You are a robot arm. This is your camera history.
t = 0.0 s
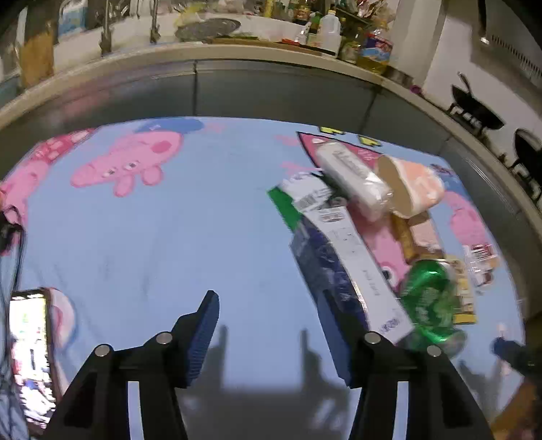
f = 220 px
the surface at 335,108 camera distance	79.4 centimetres.
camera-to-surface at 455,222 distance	30.3 centimetres.
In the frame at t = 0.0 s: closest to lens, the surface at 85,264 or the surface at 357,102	The surface at 85,264.
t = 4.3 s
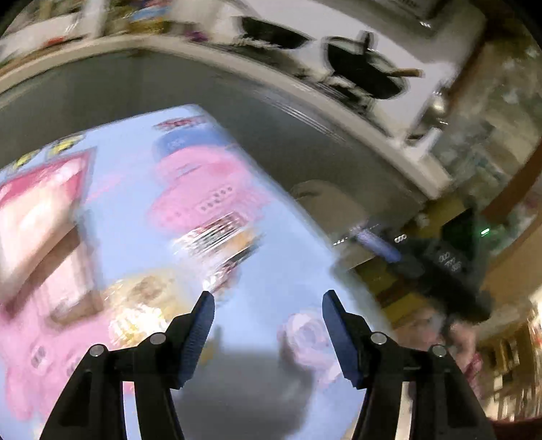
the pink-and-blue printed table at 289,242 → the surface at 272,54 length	81.0 centimetres.
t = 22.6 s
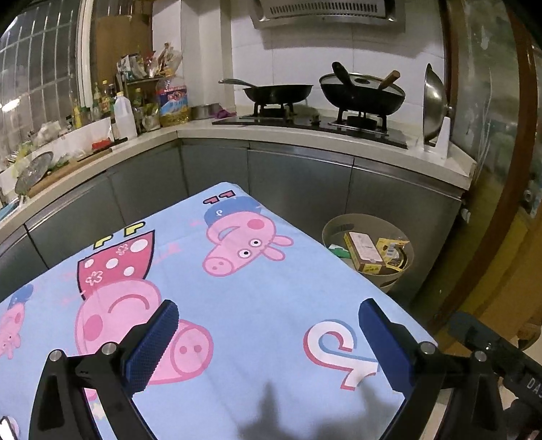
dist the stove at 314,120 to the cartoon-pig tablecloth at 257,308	67.7 centimetres.
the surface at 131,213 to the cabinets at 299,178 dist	69.2 centimetres.
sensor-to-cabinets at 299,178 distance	73.9 centimetres.
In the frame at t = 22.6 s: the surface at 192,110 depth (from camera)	114.0 centimetres.
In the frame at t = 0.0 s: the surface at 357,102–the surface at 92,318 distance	105.1 centimetres.
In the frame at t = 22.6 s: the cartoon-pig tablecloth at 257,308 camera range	29.5 centimetres.
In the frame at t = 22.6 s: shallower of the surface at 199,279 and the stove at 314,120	The surface at 199,279.
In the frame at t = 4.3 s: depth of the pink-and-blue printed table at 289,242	30.5 centimetres.
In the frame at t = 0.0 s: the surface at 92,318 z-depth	13.2 centimetres.
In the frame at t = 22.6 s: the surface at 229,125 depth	82.2 centimetres.
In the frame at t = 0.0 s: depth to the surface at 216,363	13.7 centimetres.
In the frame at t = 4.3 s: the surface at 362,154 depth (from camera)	58.1 centimetres.
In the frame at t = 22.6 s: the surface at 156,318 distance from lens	8.7 centimetres.
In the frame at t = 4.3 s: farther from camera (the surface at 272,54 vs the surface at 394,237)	The surface at 272,54.
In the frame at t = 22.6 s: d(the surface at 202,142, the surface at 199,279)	70.9 centimetres.
